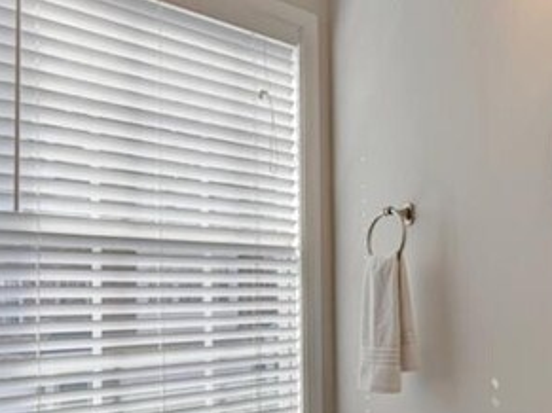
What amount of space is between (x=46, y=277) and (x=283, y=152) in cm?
79

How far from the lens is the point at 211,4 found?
1.75 meters

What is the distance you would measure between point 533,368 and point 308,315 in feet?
2.84

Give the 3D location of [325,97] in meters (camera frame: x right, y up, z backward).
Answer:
(0.19, 0.37, -1.88)

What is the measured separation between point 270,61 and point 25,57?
0.69m

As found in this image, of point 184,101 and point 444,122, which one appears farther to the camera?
point 184,101

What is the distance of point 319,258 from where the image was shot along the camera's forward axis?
1767 millimetres

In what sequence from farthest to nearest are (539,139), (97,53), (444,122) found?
(97,53) > (444,122) > (539,139)

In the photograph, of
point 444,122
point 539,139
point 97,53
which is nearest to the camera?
point 539,139

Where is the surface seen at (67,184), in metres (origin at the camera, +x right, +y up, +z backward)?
(-0.51, 0.04, -1.51)

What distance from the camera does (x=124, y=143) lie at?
1588 millimetres

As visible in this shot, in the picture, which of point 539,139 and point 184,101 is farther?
point 184,101

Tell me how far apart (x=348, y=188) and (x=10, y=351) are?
103 centimetres

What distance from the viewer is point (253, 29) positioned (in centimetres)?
180

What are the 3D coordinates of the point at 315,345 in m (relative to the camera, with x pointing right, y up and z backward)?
(0.14, -0.47, -1.72)

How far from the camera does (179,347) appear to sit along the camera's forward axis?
1.55 meters

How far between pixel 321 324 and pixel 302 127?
67 centimetres

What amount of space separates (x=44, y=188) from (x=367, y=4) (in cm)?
107

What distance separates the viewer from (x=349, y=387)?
164 cm

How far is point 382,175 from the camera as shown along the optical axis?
1.57m

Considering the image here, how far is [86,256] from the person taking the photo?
1.50 metres

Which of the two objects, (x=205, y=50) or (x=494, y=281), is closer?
(x=494, y=281)

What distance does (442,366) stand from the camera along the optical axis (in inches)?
48.9
